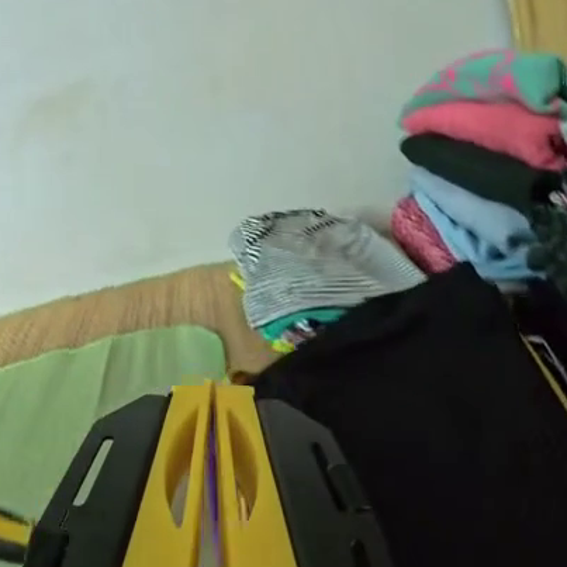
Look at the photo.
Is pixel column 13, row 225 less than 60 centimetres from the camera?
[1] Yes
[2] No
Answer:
2
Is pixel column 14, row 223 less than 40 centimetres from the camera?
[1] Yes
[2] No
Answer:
2
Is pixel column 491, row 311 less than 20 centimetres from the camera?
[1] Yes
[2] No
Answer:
2
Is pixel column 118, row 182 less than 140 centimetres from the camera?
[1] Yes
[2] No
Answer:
1
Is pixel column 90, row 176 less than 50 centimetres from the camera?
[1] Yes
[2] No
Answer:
2
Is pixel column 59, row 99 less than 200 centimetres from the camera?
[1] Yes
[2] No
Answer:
1
